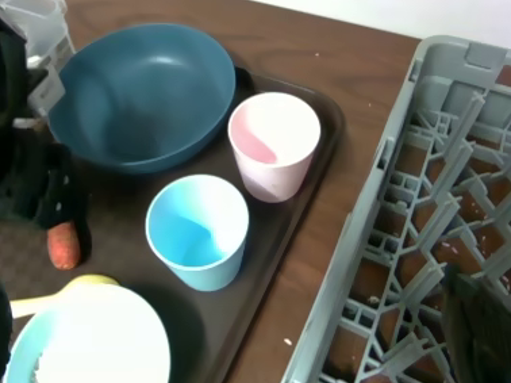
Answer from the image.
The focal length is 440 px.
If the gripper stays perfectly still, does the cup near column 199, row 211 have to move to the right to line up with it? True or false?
True
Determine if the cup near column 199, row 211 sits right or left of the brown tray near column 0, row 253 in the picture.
right
